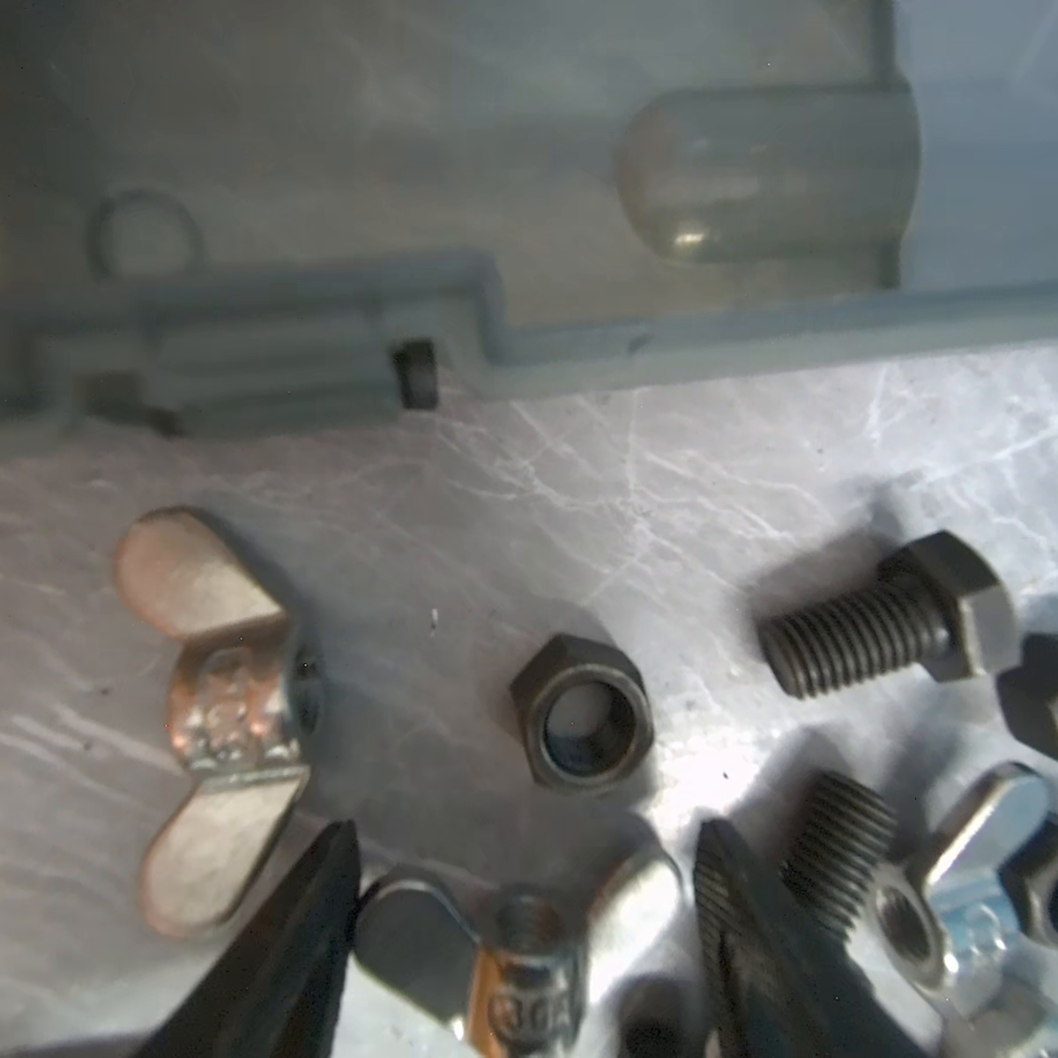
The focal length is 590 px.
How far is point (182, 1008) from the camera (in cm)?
6.2
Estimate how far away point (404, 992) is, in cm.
9.4
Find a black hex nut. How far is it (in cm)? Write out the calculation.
Pixel: (589, 751)
Edge pixels: (521, 727), (646, 696)
Span in the image = √((646 - 521)² + (727 - 696)²) = 129 px
Real span ≈ 2.0 cm
Distance from the camera = focal length · real span / span in the image = 590 · 2.0 / 129 = 9.1 cm
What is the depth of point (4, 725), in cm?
9.1
